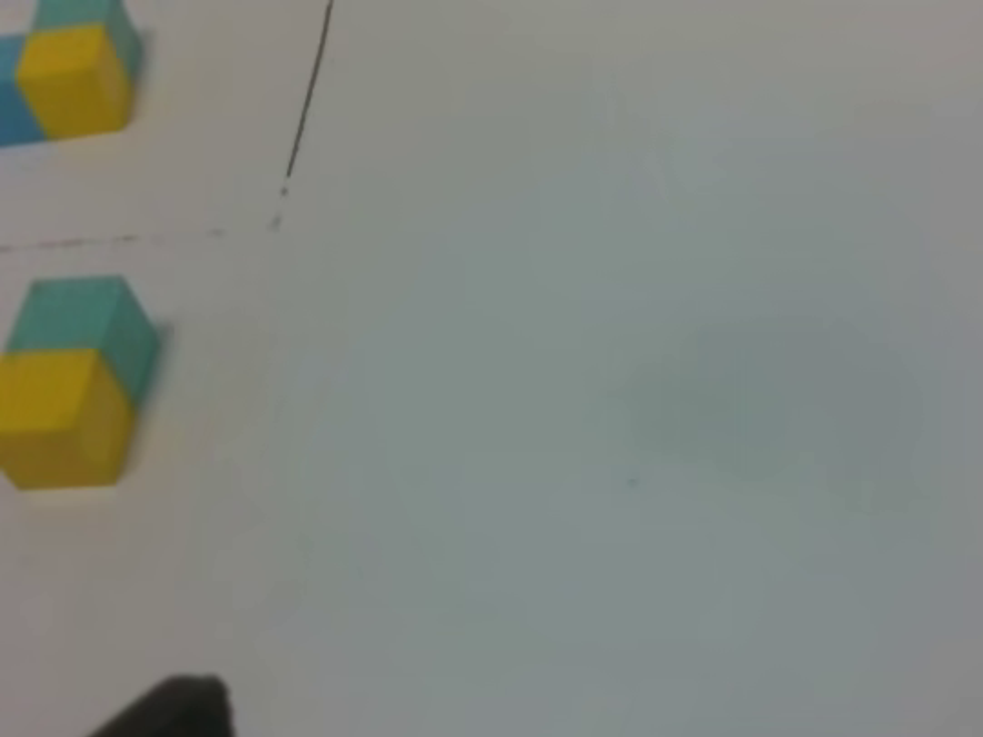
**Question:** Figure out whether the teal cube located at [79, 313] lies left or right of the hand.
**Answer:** left

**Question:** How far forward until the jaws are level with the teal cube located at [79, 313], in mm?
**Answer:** 254

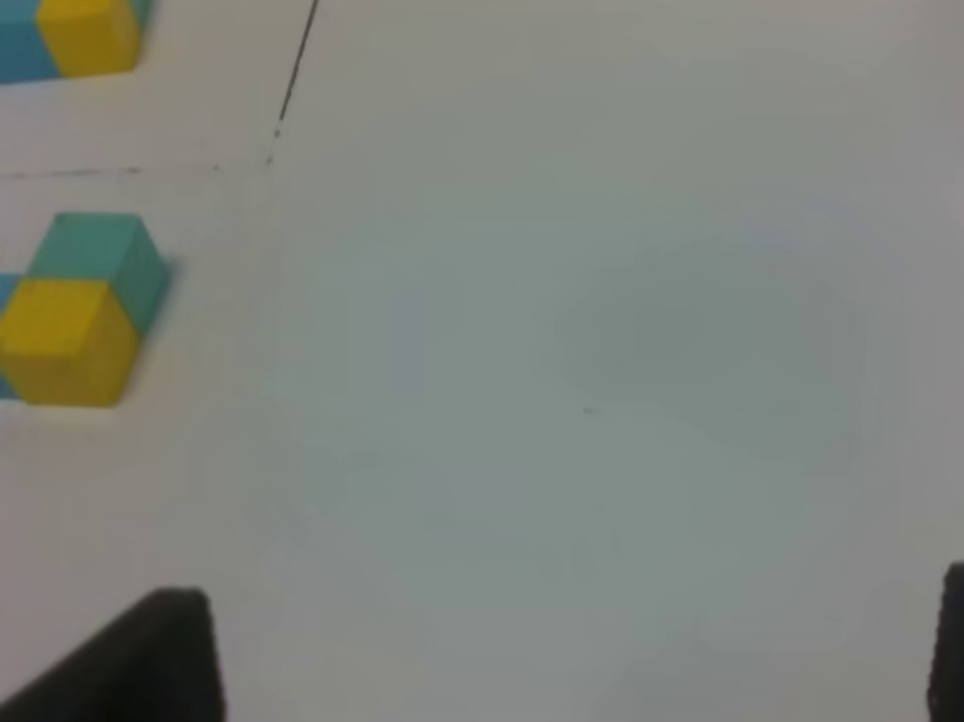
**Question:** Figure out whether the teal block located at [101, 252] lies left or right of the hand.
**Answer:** left

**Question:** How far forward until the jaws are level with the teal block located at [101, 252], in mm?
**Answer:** 262

